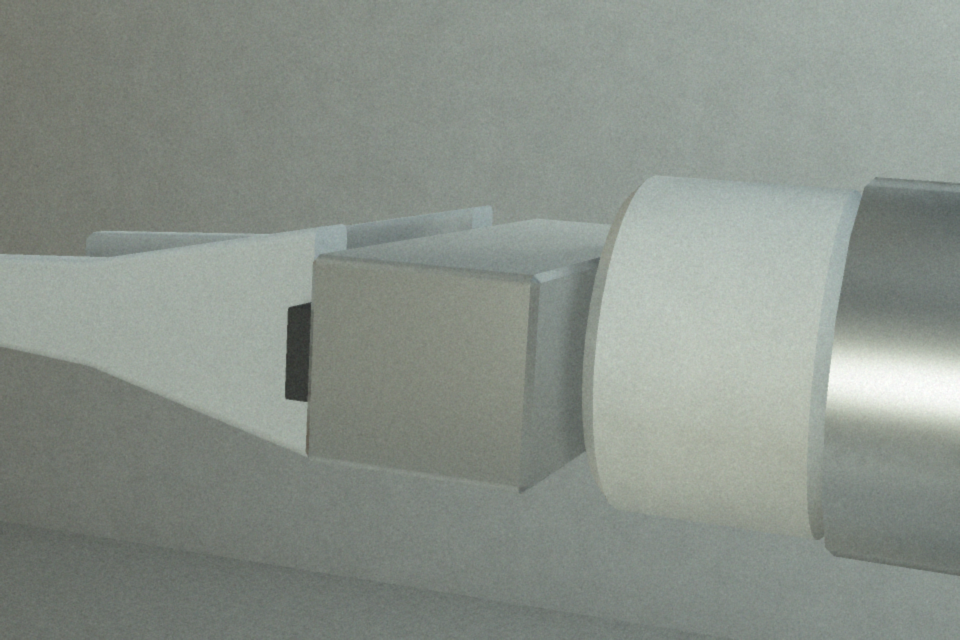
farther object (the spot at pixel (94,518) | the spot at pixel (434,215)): the spot at pixel (94,518)
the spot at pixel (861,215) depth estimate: 25.8cm
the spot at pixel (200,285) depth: 28.0cm
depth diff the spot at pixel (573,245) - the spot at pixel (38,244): -263.4cm
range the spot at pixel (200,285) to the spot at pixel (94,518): 284.8cm
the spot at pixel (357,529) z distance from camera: 279.7cm
